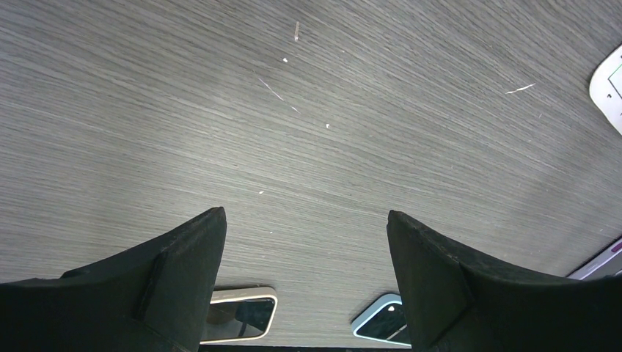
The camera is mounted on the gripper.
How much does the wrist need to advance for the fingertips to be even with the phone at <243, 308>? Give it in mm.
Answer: The approach-axis offset between the TCP and the phone at <243, 308> is 18 mm.
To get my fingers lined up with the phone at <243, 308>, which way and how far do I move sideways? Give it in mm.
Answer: The lateral offset of the phone at <243, 308> from the gripper fingertips is 63 mm left.
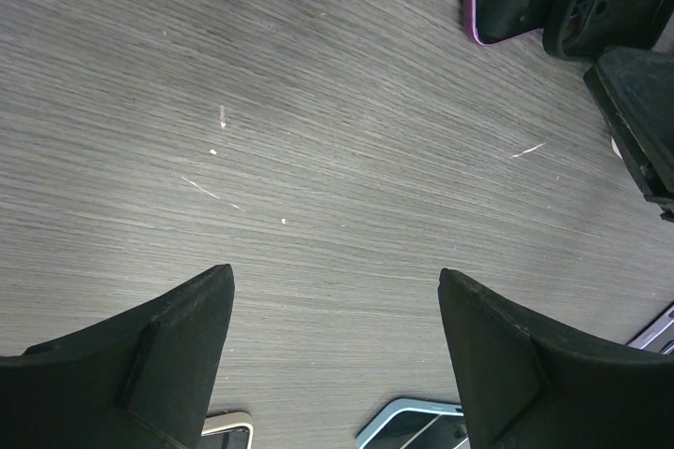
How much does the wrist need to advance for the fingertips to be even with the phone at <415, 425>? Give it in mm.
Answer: The approach-axis offset between the TCP and the phone at <415, 425> is 26 mm.
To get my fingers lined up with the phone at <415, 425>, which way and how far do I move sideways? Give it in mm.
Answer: The lateral offset of the phone at <415, 425> from the gripper fingertips is 78 mm right.
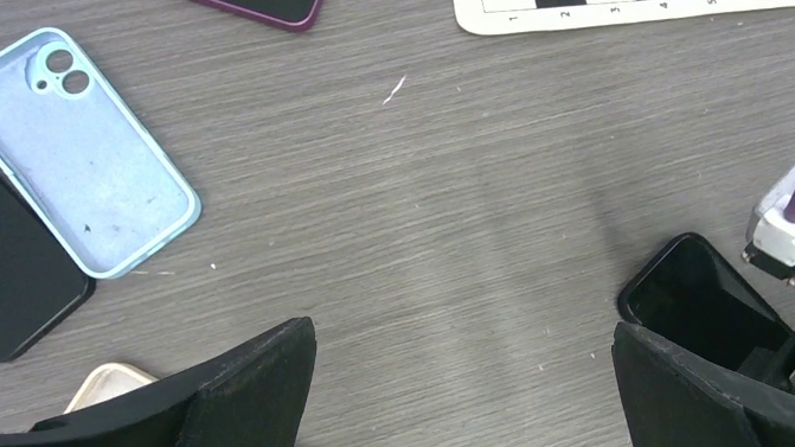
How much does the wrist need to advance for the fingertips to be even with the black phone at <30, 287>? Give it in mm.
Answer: The approach-axis offset between the TCP and the black phone at <30, 287> is 99 mm.
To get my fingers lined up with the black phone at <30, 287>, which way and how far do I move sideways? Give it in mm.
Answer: The lateral offset of the black phone at <30, 287> from the gripper fingertips is 250 mm left.
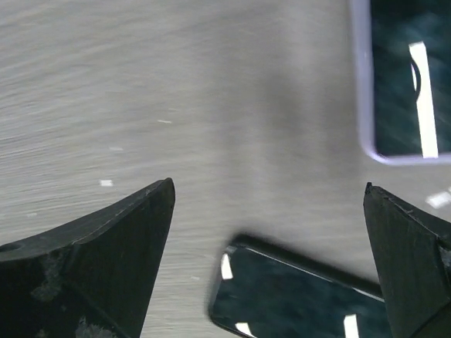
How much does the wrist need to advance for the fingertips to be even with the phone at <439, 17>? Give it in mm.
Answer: The approach-axis offset between the TCP and the phone at <439, 17> is 79 mm.
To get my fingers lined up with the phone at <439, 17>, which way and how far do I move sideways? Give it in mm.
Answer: The lateral offset of the phone at <439, 17> from the gripper fingertips is 87 mm right.
